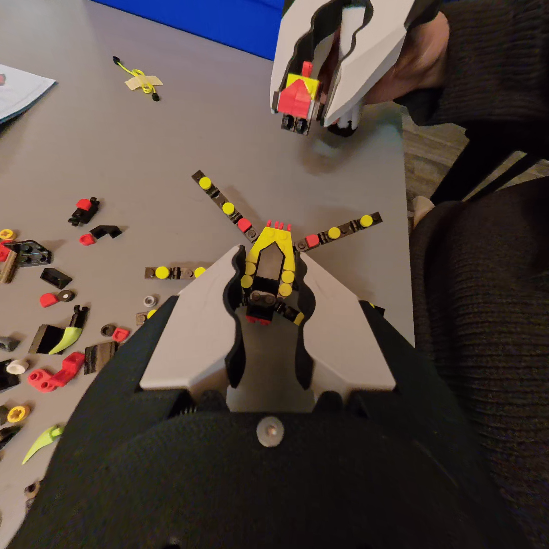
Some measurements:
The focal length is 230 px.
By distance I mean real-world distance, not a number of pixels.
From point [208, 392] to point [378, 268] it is 18.9 cm.
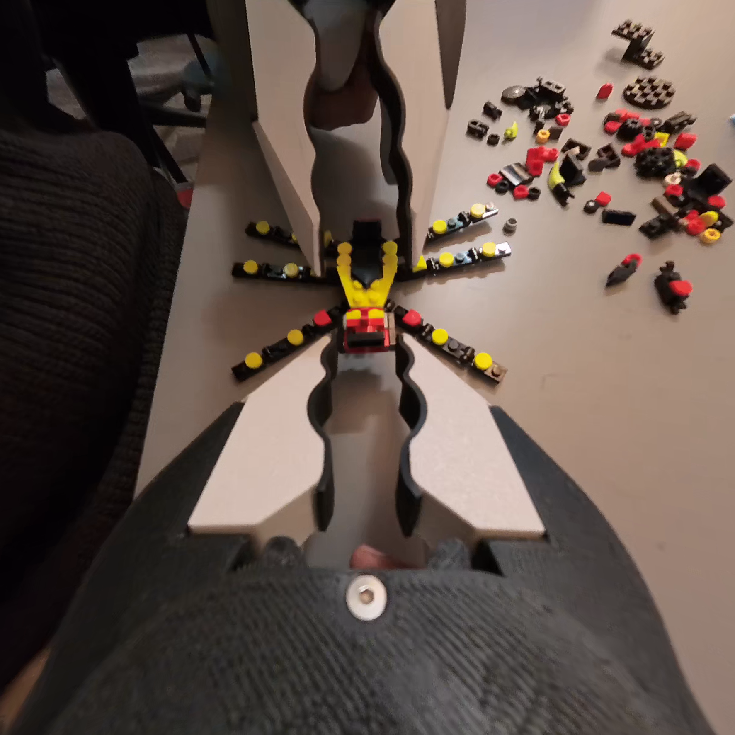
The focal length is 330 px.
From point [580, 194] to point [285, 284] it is 19.3 cm.
